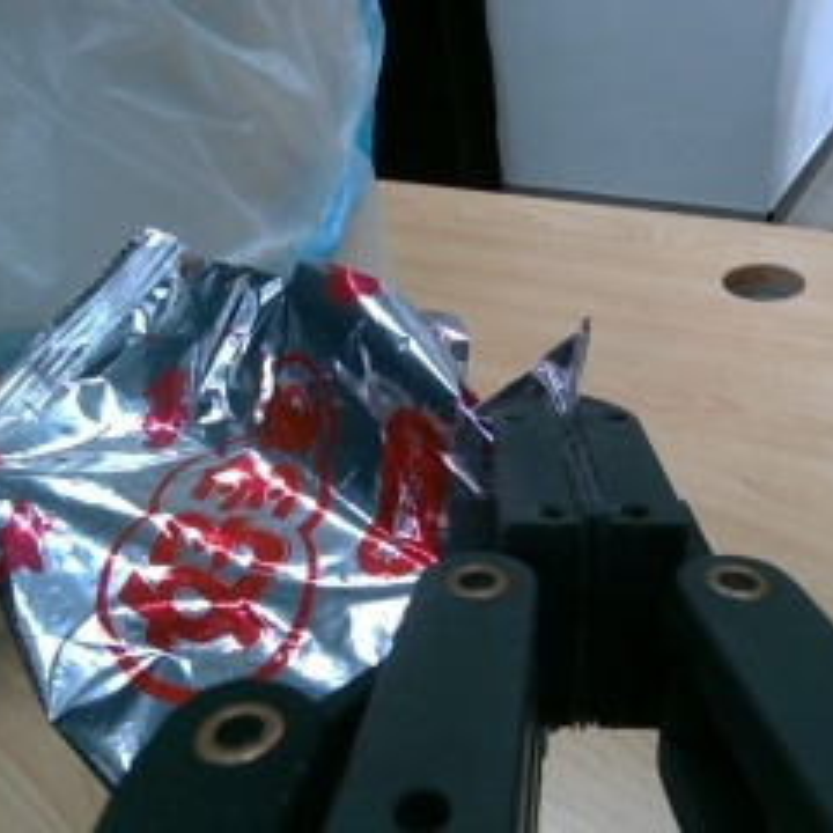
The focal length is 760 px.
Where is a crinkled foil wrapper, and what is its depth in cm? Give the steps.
Location: (192, 480)
Opposite edges: (38, 685), (394, 295)
Span in pixels = sqrt((394 - 38)**2 + (685 - 295)**2) = 528 px
True span ~ 9.3 cm
Distance = focal length * true span / span in pixels = 760 * 9.3 / 528 = 13.4 cm
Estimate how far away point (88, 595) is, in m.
0.116
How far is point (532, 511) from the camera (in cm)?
8.1
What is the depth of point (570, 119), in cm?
191.5
